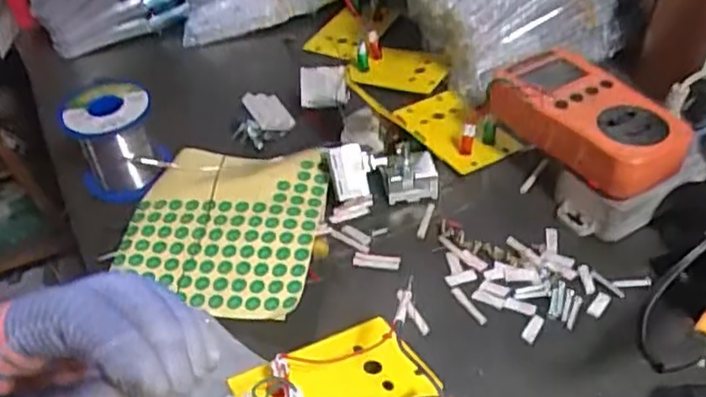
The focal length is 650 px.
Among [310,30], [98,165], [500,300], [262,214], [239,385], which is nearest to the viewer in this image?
[239,385]

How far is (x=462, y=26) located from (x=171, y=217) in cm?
27.5

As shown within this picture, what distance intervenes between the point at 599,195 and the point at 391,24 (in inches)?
13.19

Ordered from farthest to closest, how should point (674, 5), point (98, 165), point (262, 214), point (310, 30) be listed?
point (310, 30), point (674, 5), point (98, 165), point (262, 214)

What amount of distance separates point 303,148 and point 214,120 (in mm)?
211

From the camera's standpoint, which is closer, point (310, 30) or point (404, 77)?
point (404, 77)

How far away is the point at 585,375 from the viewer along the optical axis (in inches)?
14.30

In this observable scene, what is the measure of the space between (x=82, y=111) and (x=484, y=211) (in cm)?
29.6

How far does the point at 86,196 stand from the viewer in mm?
505

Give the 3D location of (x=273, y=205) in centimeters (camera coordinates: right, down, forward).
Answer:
(-5.4, 0.5, 44.7)

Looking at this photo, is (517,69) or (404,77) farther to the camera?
(404,77)

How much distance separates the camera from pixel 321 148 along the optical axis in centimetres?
48.6

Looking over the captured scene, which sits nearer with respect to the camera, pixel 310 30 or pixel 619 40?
pixel 619 40

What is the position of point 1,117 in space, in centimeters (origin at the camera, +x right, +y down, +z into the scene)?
(-61.7, -14.2, 114.0)

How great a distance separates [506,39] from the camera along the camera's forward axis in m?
0.53

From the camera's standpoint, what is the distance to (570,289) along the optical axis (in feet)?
1.31

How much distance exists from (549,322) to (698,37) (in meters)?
0.29

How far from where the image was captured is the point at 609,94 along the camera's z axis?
17.10 inches

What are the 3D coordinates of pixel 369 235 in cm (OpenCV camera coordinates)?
(1.2, 2.5, 44.6)

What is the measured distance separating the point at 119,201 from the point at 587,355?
1.117ft

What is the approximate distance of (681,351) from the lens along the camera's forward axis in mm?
280

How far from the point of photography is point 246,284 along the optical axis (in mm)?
406

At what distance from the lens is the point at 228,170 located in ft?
1.59
